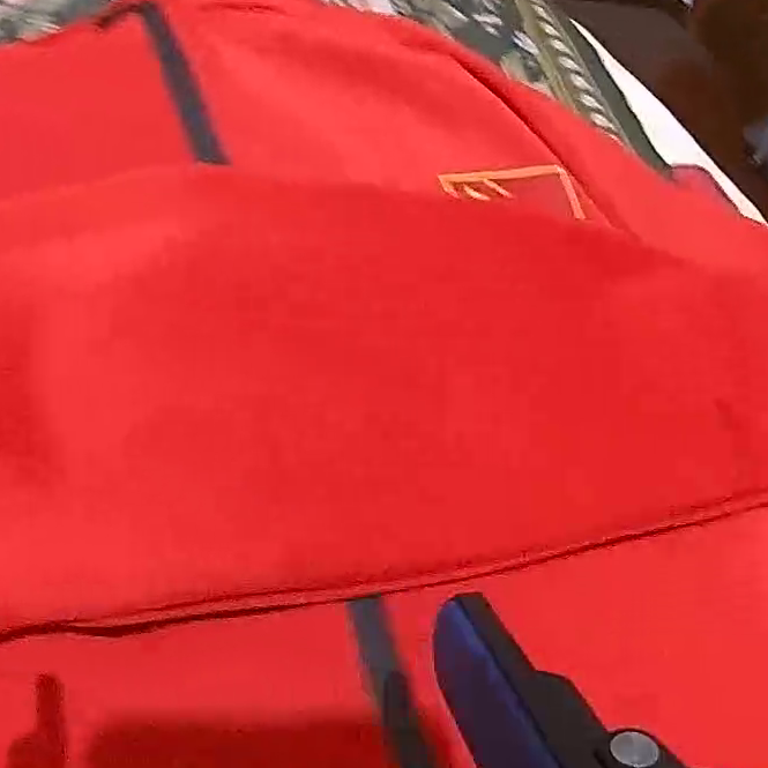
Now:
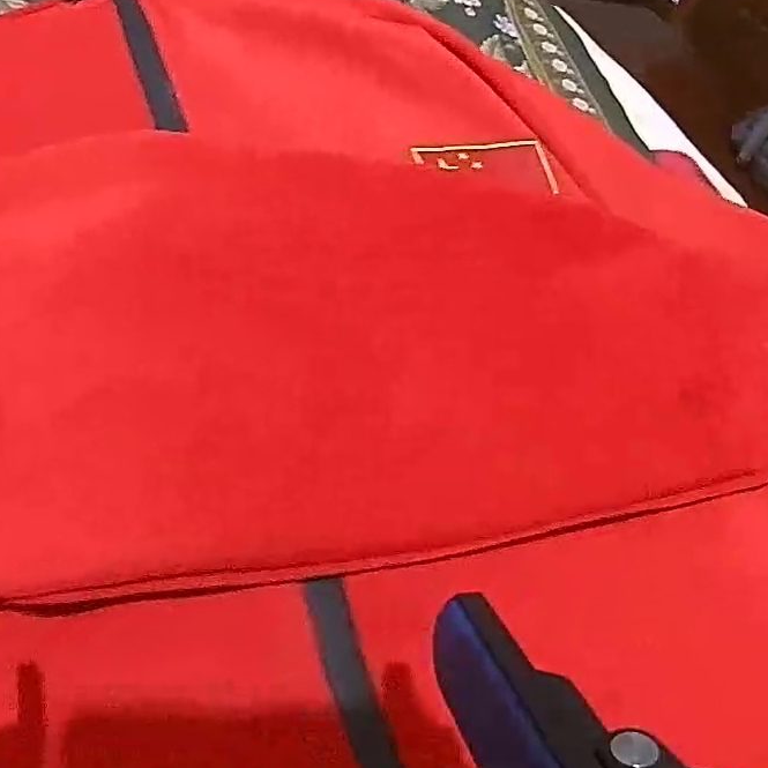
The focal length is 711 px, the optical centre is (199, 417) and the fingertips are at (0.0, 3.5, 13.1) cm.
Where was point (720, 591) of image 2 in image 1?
[739, 604]
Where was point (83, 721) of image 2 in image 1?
[124, 734]
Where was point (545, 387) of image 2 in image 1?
[575, 409]
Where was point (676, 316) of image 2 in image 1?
[699, 337]
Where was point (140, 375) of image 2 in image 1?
[181, 401]
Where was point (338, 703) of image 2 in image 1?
[381, 719]
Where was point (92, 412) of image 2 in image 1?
[136, 436]
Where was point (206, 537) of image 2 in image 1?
[248, 559]
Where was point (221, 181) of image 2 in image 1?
[260, 212]
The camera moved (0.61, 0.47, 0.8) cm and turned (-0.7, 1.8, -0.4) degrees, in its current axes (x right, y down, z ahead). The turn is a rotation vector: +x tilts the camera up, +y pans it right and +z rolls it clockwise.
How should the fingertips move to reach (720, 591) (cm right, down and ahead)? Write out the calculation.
Same point in image 1: (739, 604)
Lens distortion: too large to triangulate
Estimated depth ≈ 16.4 cm
Right of the camera ≈ 15.4 cm
Down from the camera ≈ 5.2 cm
Offset = (right, down, depth) - fingertips = (15.4, 5.2, 16.4) - (0.0, 3.5, 13.1) = (15.4, 1.7, 3.3) cm
Would closing now pinch that exact spot? no
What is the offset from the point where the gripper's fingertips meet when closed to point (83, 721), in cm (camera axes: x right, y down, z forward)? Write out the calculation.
Same point in image 1: (124, 734)
Lens distortion: too large to triangulate
Estimated depth ≈ 15.6 cm
Right of the camera ≈ -2.7 cm
Down from the camera ≈ 7.2 cm
Offset = (right, down, depth) - fingertips = (-2.7, 7.2, 15.6) - (0.0, 3.5, 13.1) = (-2.7, 3.7, 2.5) cm
Would closing now pinch that exact spot? no
